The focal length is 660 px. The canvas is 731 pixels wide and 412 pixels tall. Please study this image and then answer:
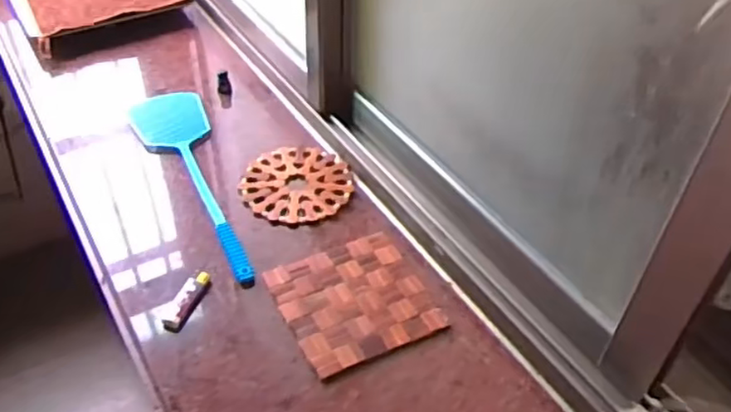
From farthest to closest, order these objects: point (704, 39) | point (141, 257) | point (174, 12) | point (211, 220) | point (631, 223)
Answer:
point (141, 257), point (174, 12), point (211, 220), point (631, 223), point (704, 39)

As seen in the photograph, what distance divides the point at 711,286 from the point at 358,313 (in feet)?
1.28

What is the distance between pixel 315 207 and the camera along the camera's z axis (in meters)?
0.94

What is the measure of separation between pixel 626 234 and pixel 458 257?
257 millimetres

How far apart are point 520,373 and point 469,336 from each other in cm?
7.0

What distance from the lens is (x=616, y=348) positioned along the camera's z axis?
0.68m

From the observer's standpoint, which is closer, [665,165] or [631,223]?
[665,165]

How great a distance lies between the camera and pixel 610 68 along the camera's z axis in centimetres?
58.4

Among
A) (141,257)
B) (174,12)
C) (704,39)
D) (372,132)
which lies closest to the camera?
(704,39)

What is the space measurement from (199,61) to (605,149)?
1.10 m

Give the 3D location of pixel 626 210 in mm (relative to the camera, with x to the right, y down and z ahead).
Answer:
(244, 4, 626)

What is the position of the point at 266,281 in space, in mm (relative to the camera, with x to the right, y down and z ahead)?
(-126, 96, 846)

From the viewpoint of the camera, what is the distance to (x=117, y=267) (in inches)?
106.81

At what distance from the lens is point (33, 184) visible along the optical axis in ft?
6.58

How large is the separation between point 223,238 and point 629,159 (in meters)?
0.53

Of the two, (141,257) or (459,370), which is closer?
(459,370)

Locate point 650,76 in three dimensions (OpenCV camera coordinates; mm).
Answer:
(234, -107, 552)

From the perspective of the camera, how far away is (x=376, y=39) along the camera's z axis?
0.95 m

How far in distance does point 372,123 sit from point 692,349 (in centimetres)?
121.6

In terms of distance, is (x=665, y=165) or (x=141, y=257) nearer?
(x=665, y=165)

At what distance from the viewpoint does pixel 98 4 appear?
4.447 ft

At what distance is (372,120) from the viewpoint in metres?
1.01

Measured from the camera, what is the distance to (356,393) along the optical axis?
73.0cm
